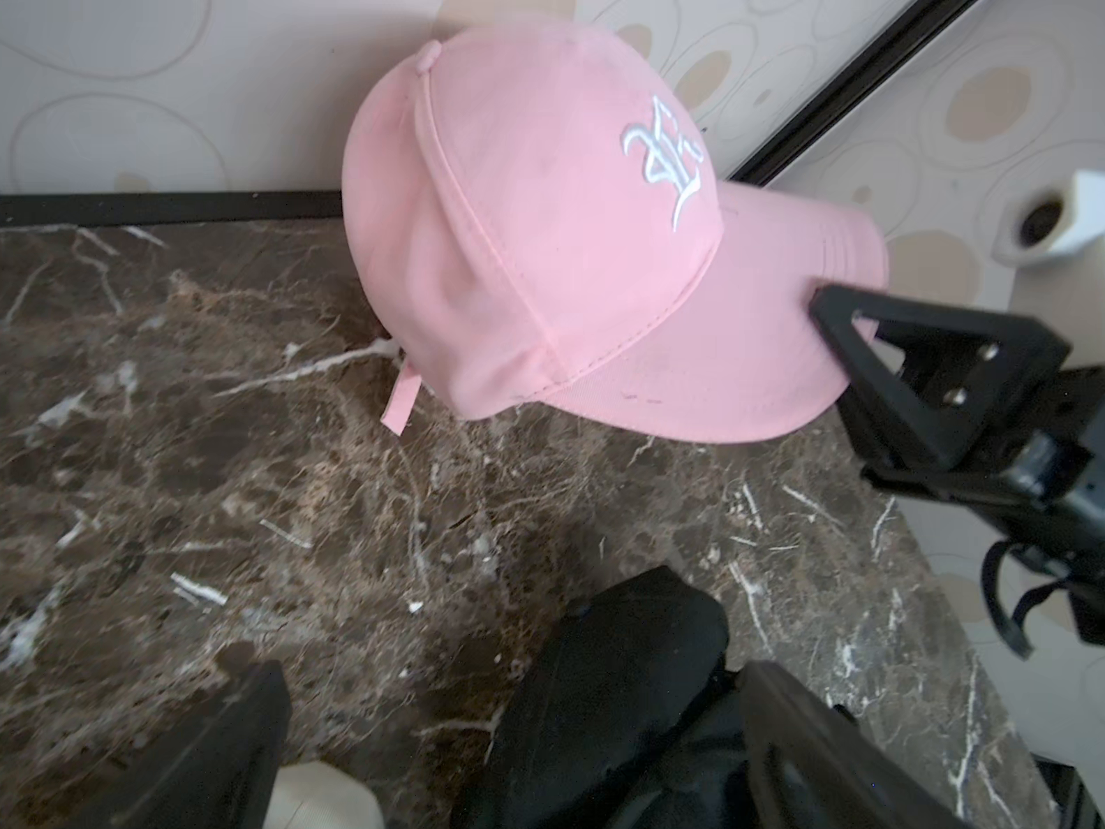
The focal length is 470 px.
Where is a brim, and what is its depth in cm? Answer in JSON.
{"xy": [732, 373], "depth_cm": 20.8}
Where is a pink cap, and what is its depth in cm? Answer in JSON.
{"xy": [579, 277], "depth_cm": 18.2}
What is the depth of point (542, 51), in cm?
17.9
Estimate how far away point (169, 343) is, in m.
0.25
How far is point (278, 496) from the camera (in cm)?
24.8
